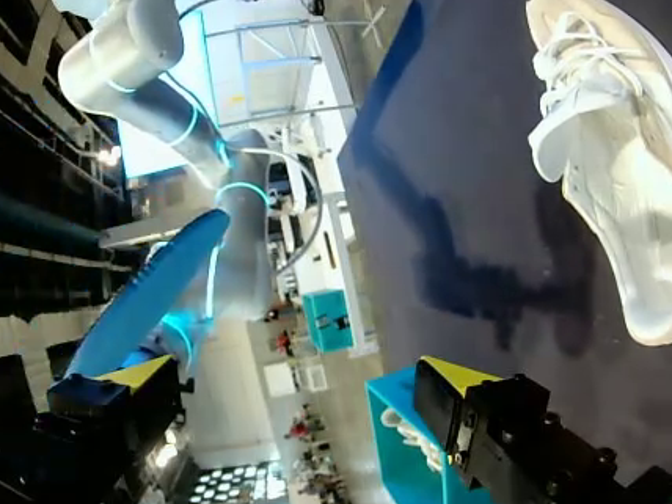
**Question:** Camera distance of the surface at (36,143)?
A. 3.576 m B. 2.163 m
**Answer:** A

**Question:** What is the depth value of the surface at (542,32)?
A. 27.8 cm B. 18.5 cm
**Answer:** B

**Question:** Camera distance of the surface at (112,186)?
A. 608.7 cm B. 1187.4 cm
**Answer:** A

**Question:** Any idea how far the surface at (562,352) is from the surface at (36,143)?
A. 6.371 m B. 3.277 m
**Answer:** A

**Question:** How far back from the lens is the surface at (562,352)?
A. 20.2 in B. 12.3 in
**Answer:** B

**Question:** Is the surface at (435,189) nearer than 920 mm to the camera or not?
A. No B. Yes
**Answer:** B

